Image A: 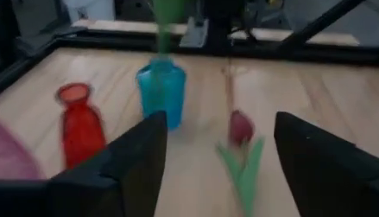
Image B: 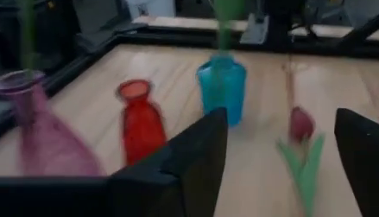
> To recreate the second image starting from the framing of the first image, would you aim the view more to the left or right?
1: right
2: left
2
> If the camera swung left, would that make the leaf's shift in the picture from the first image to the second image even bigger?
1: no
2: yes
2
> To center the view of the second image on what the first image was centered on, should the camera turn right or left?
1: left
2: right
2
